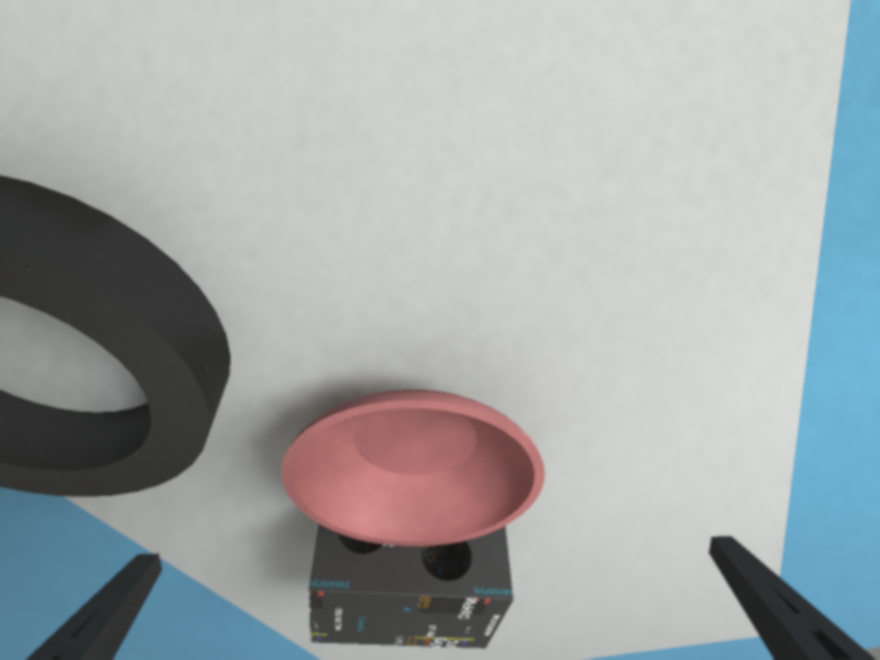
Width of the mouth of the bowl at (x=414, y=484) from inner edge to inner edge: 0.082 m
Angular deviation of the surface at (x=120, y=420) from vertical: 0°
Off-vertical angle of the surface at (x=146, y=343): 90°
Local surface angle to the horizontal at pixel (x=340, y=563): 90°
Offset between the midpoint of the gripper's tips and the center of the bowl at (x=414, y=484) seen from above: 0.060 m
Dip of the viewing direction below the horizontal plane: 47°
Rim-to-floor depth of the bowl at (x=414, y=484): 0.018 m
